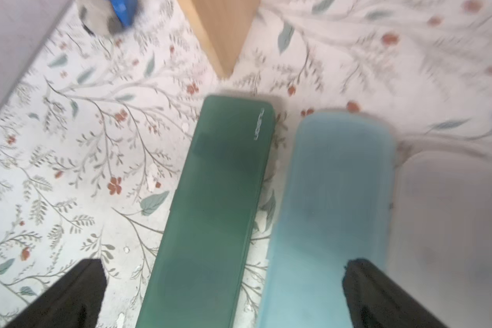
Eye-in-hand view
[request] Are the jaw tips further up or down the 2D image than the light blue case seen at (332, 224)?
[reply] The jaw tips are further down in the 2D image.
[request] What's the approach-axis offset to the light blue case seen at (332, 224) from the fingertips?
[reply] 9.2 cm more.
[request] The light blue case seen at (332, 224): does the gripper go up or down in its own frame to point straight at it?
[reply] It's down in the gripper's frame.
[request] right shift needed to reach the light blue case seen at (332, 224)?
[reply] Yes.
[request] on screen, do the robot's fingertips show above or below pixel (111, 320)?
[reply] In the frame, the robot's fingertips are above pixel (111, 320).
